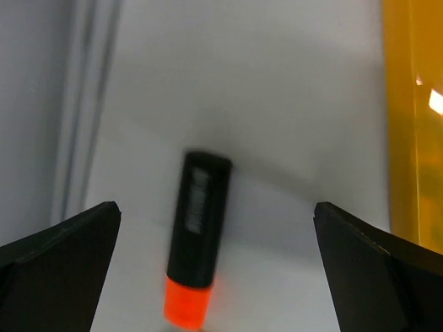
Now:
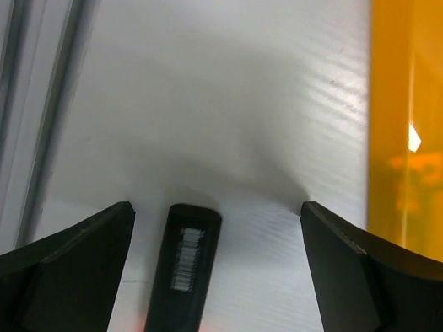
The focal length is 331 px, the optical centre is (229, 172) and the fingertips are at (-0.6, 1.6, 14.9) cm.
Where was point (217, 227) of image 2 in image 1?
[227, 173]
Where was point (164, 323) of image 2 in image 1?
[182, 264]
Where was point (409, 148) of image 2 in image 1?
[429, 105]
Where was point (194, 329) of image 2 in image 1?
[209, 271]
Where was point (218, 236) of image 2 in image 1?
[227, 181]
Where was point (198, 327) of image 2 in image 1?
[214, 270]
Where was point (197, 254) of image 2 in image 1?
[207, 198]
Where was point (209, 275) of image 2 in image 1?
[221, 220]
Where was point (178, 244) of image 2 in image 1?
[190, 187]
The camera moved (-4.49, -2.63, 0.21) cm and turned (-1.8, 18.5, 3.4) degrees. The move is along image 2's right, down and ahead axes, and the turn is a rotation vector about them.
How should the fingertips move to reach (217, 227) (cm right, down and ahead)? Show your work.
Same point in image 1: (227, 173)
Lens distortion: small
Corrected for the turn = (227, 173) rotated by (1.8, -18.5, -3.4) degrees = (116, 166)
Shift in x = 116 - 217 = -101 px
Pixels from centre = 116 - 229 = -113 px
Depth = (focal length * move right - pixels from centre * move ahead) / shift = (331 * (-4.49) - (-113) * 0.21) / (-101) = (-1486.19 - (-23.73)) / (-101) = -1462.46 / (-101) = 14.5 cm
Right of the camera = (x - centre x) * depth / focal length = (217 - 229) * 14.5 / 331 = -0.5 cm
Down from the camera = (y - centre y) * depth / focal length = (227 - 172) * 14.5 / 331 = 2.4 cm
Offset = (right, down, depth) - fingertips = (-0.5, 2.4, 14.5) - (-0.6, 1.6, 14.9) = (0.1, 0.8, -0.4) cm
Between the fingers? yes
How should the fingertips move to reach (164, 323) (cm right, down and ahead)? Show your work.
Same point in image 1: (182, 264)
Lens distortion: small
Corrected for the turn = (182, 264) rotated by (1.8, -18.5, -3.4) degrees = (71, 268)
Shift in x = 71 - 164 = -93 px
Pixels from centre = 71 - 229 = -158 px
Depth = (focal length * move right - pixels from centre * move ahead) / shift = (331 * (-4.49) - (-158) * 0.21) / (-93) = (-1486.19 - (-33.18)) / (-93) = -1453.01 / (-93) = 15.6 cm
Right of the camera = (x - centre x) * depth / focal length = (164 - 229) * 15.6 / 331 = -3.1 cm
Down from the camera = (y - centre y) * depth / focal length = (323 - 172) * 15.6 / 331 = 7.1 cm
Offset = (right, down, depth) - fingertips = (-3.1, 7.1, 15.6) - (-0.6, 1.6, 14.9) = (-2.5, 5.5, 0.7) cm
Between the fingers? no
